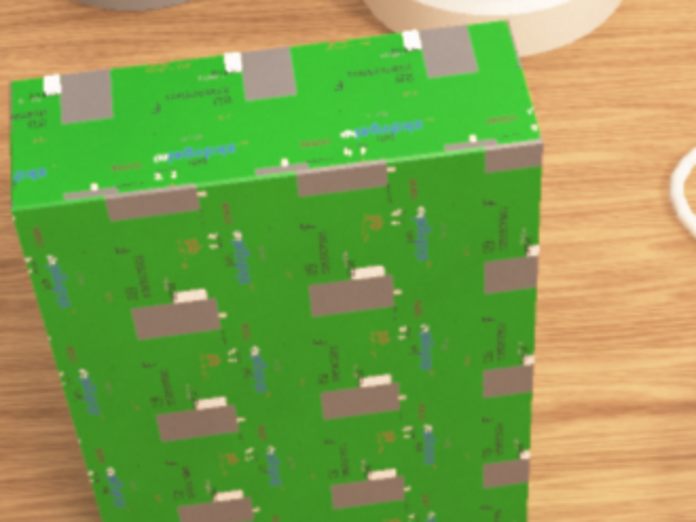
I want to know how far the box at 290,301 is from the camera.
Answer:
54.4 cm
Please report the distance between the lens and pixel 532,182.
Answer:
51.8 cm
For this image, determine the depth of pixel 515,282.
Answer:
55.1 cm
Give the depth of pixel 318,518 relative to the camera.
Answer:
63.5 cm
